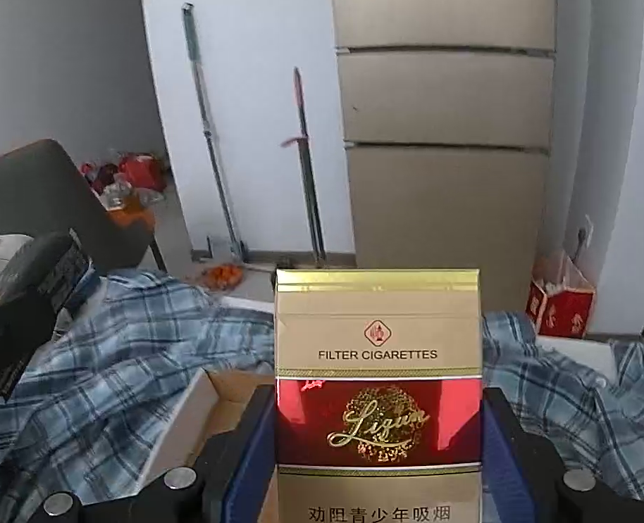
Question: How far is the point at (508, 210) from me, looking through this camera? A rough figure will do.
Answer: 106 cm

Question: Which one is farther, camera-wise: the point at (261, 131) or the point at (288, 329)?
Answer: the point at (261, 131)

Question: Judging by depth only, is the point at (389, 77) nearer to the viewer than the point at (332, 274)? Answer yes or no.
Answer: no

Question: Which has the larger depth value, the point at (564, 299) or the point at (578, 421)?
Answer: the point at (564, 299)

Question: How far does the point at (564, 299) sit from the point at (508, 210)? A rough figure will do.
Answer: 40 cm

